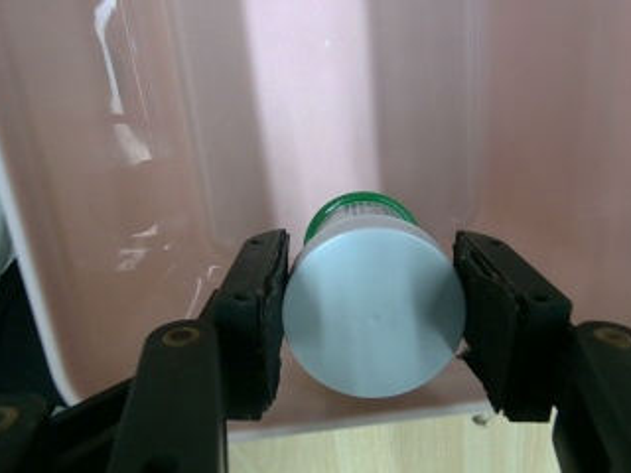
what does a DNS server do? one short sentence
It translates domain names into IP addresses.
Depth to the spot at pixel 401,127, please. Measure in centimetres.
21.1
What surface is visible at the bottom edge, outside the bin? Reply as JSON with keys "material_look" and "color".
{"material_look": "wood grain", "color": "light tan"}
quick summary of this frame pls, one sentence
A black two-jaw gripper holds a round container with a pale, flat end and a green rim over a pinkish plastic bin.
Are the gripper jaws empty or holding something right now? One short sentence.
The jaws are holding something.
